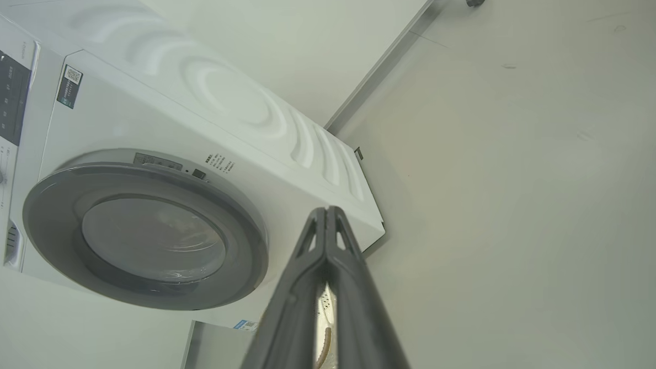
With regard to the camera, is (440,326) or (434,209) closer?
(440,326)

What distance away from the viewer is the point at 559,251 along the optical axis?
39.8cm

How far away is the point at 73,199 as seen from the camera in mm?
471

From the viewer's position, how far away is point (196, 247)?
2.323ft

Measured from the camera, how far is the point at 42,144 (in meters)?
0.421

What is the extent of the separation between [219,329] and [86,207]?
1014 millimetres

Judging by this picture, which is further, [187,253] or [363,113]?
[363,113]

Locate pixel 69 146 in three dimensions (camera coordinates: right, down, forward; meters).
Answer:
(-0.417, -0.061, 0.432)

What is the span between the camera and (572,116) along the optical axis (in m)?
0.467

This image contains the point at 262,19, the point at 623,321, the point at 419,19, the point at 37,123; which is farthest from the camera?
the point at 419,19

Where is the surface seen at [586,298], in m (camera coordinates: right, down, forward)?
(0.341, 0.151, 0.349)

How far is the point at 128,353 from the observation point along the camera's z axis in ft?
4.008

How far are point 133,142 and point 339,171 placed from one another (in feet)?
1.490

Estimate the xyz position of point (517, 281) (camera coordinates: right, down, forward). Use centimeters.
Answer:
(29.8, 15.2, 42.5)

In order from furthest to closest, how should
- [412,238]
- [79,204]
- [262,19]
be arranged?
1. [262,19]
2. [412,238]
3. [79,204]

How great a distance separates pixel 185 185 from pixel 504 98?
2.211ft

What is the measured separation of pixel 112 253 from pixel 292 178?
466 millimetres

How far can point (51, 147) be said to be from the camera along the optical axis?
0.428m

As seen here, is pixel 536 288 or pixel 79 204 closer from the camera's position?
pixel 536 288

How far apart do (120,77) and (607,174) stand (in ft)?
2.443

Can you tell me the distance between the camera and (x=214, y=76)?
2.038 ft

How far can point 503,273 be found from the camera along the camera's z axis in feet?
1.465

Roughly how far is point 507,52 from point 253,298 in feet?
2.997
